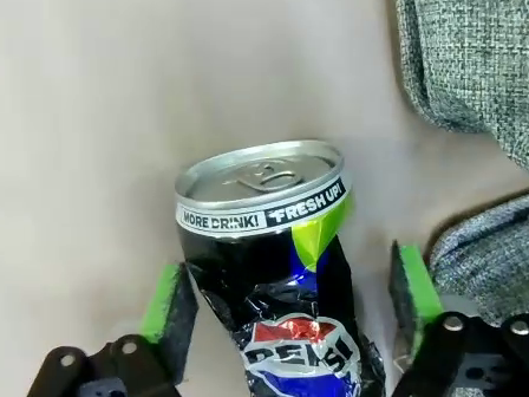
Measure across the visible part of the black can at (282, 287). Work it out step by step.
Physical size ≈ 4.7 cm
Edge pixels: (208, 303), (350, 274)
Size in the image = sqrt((350 - 208)^2 + (303 - 274)^2) = 145 px
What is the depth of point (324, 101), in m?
0.154
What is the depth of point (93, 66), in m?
0.141
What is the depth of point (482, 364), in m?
0.087
